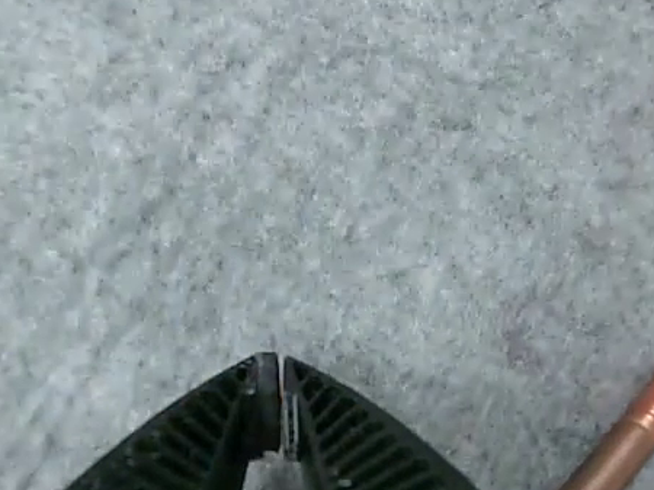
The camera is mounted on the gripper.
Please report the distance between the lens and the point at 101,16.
Approx. 15.1 centimeters.
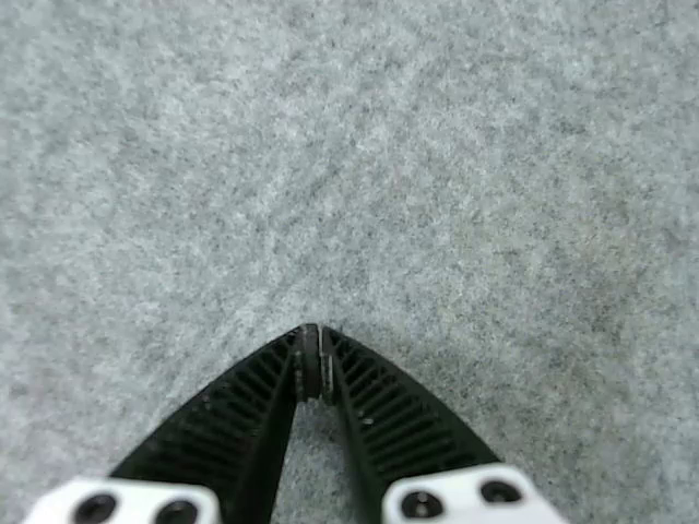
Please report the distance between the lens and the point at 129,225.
Approx. 12.8 centimeters.
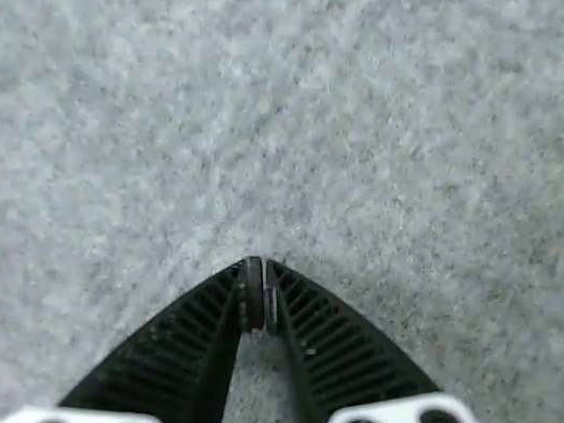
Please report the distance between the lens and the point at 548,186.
Approx. 13.6 centimeters.
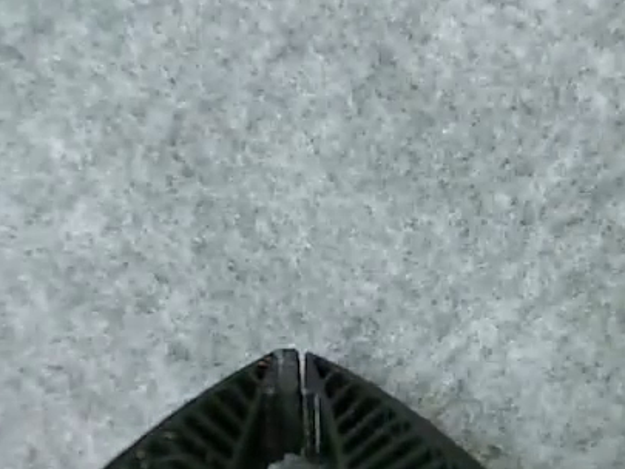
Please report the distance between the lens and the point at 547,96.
Approx. 13.9 centimeters.
